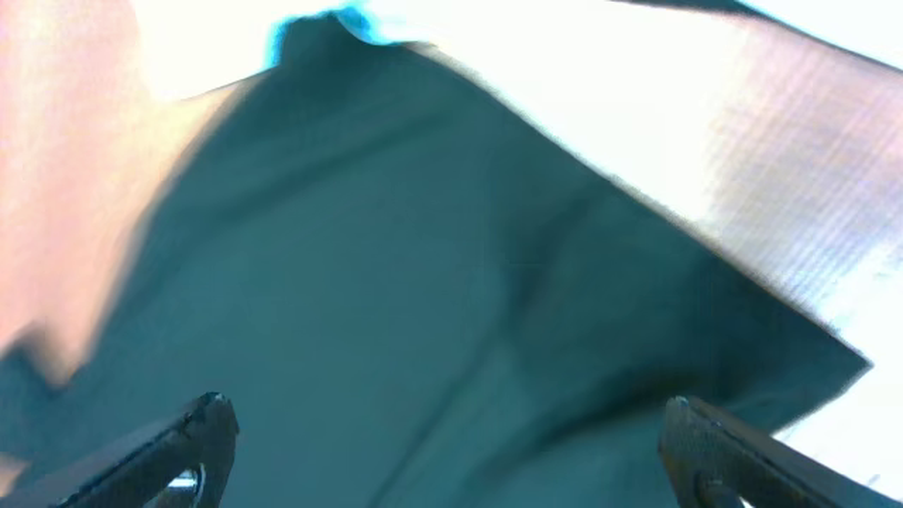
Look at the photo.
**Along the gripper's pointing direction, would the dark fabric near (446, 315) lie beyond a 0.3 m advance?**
no

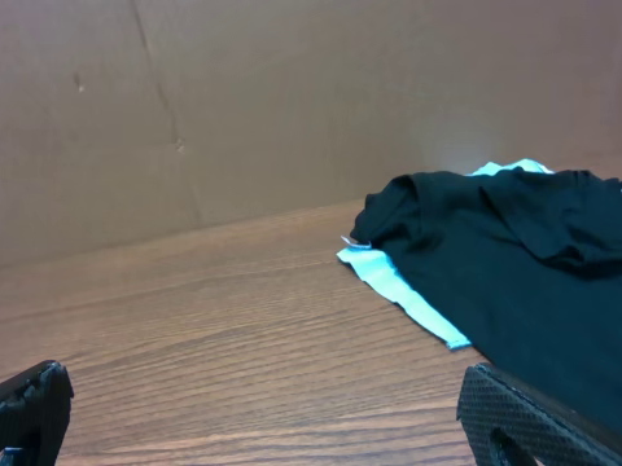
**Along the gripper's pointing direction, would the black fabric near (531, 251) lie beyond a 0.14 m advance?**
yes

